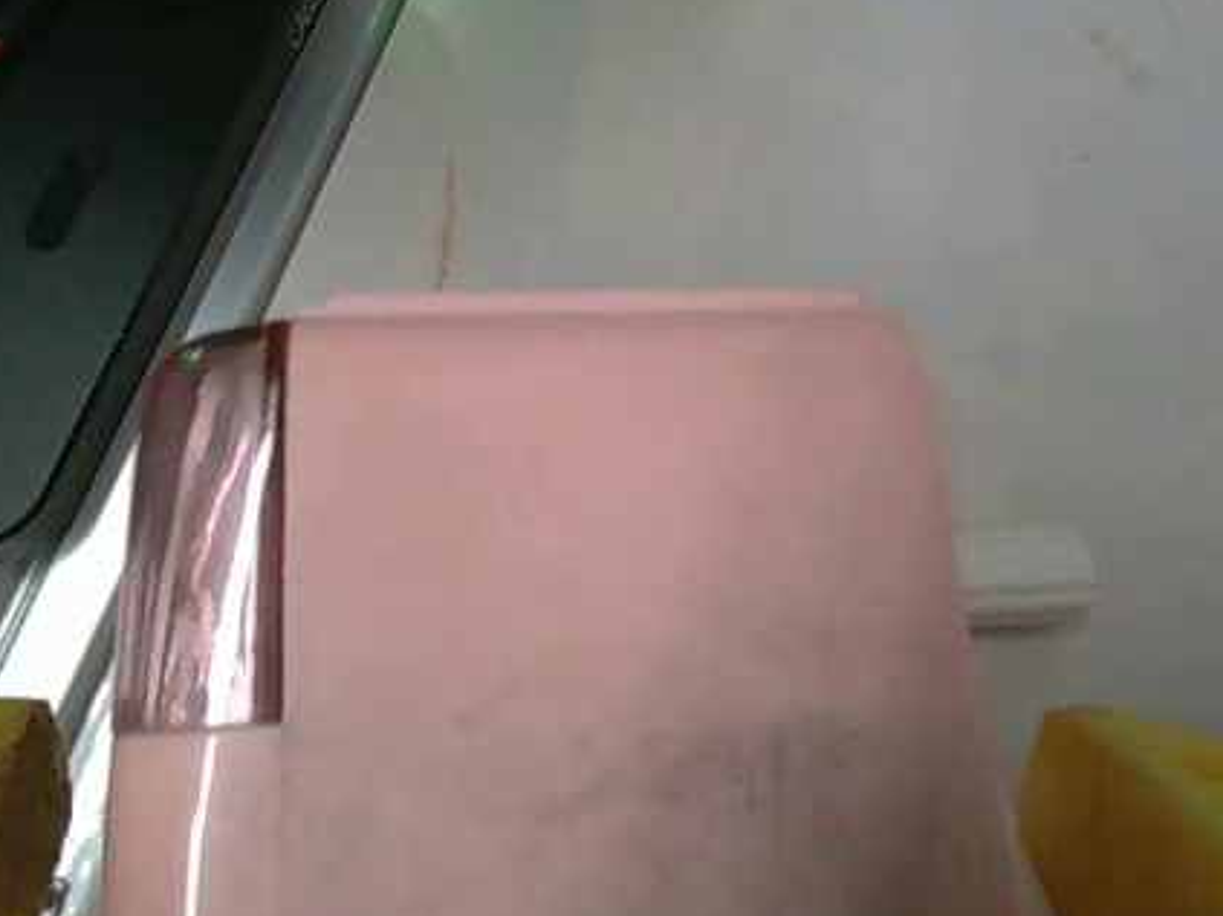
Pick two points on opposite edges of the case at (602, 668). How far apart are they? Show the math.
Actual size ≈ 6.2 cm
Edge pixels: (119, 668), (975, 668)
Size in the image = 975 - 119 = 856 px
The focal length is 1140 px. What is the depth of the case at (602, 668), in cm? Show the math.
Distance from the camera = focal length × actual size / size in the image = 1140 × 6.2 / 856 = 8.3 cm
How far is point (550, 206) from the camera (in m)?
0.152
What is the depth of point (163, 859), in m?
0.075
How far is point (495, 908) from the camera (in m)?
0.075
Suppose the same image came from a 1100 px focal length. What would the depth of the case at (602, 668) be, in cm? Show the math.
Distance from the camera = focal length × actual size / size in the image = 1100 × 6.2 / 856 = 8.0 cm
